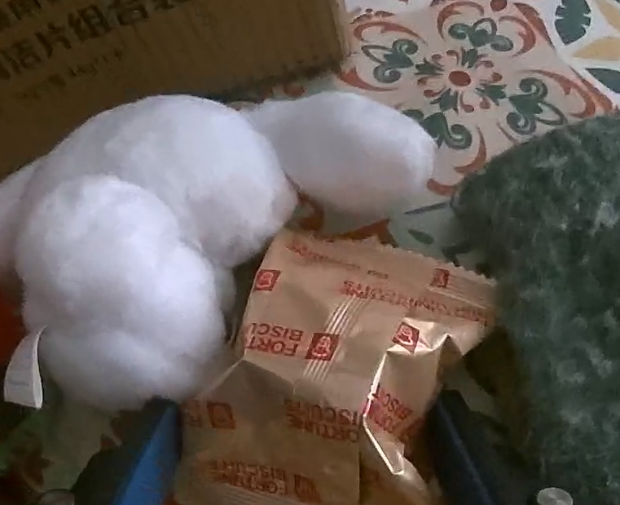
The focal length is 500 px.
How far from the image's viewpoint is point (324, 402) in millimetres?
92

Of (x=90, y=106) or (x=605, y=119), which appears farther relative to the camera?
(x=90, y=106)

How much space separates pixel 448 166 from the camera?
0.16 metres

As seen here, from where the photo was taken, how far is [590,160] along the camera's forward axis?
0.12 m

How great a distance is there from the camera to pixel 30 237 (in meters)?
0.10

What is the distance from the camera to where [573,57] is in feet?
0.56

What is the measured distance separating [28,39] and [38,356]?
0.11m

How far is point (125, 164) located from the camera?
0.366 ft

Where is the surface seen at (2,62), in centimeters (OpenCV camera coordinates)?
(-11.1, -7.0, 14.9)

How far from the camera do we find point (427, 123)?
0.551 ft

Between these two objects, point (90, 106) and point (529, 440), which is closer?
point (529, 440)

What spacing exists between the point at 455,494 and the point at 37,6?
18.0 centimetres

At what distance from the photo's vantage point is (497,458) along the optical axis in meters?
0.08

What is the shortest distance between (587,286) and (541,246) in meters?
0.01

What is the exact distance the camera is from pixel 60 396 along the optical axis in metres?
0.15

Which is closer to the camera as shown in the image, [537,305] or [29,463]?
[537,305]

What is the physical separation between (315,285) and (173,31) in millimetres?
106

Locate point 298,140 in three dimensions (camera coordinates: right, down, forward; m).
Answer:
(-0.003, -0.029, 0.128)

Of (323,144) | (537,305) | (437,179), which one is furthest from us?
(437,179)

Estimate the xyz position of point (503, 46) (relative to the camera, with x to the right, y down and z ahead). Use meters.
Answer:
(0.078, -0.083, 0.180)

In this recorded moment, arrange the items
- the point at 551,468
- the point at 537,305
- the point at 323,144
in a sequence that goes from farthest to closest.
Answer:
the point at 323,144 > the point at 537,305 > the point at 551,468

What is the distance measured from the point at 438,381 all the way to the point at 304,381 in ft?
0.09

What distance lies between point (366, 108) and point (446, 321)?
58 millimetres
